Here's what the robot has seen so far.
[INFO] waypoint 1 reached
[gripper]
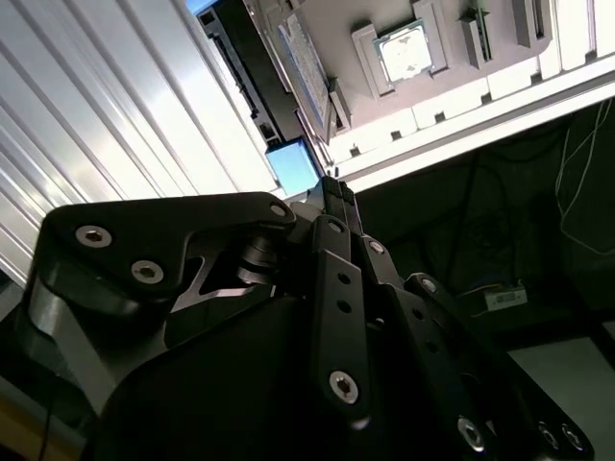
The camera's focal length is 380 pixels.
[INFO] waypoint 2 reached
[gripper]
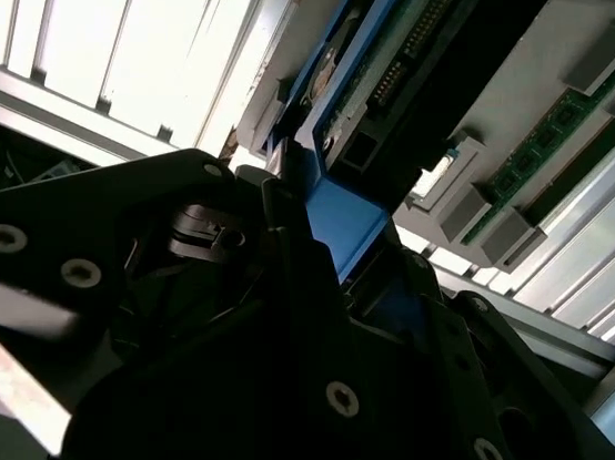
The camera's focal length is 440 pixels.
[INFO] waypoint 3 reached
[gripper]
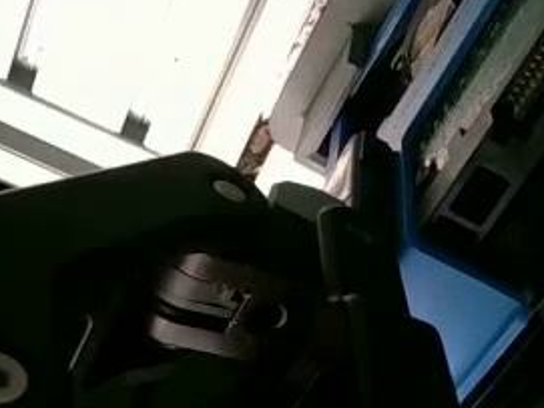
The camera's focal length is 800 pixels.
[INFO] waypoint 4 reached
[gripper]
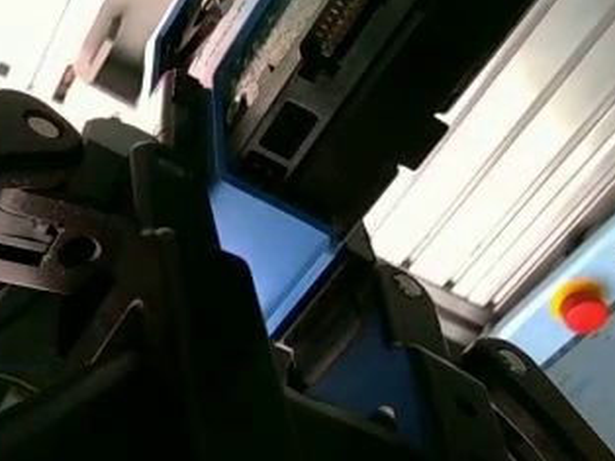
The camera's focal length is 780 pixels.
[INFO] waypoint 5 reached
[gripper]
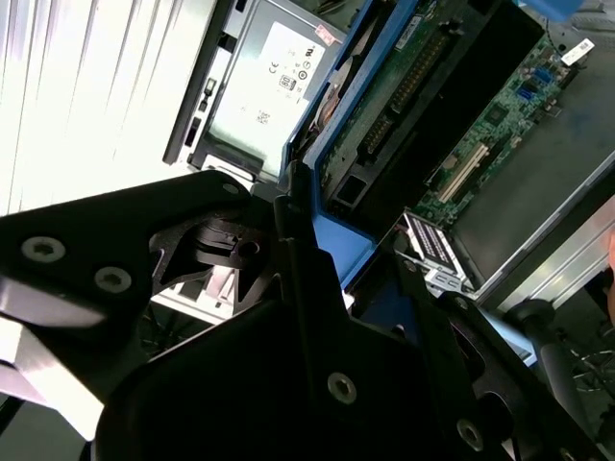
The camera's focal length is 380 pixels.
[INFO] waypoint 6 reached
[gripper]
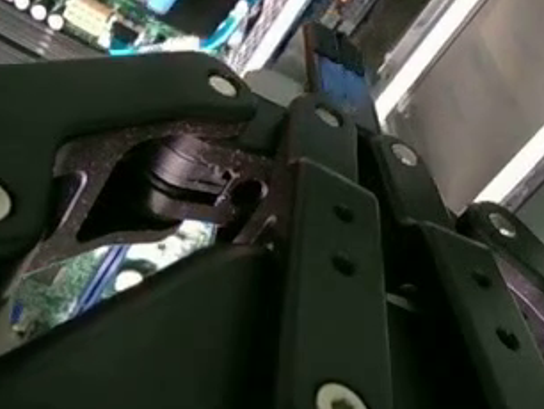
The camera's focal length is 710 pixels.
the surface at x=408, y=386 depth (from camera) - 3.3 inches
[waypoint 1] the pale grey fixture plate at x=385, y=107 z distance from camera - 12.7 inches
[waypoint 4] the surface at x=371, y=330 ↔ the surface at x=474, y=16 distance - 2.0 inches
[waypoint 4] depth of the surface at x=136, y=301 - 3.7 inches
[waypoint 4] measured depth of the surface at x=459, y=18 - 4.8 inches
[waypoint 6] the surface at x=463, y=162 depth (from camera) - 11.1 inches
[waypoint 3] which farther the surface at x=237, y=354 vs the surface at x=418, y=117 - the surface at x=418, y=117
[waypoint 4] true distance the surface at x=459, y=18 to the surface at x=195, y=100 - 2.1 inches
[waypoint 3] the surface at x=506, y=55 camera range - 4.8 inches
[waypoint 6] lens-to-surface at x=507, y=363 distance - 3.3 inches
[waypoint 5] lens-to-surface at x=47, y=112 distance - 18.6 inches
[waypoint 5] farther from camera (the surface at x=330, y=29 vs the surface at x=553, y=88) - the surface at x=553, y=88
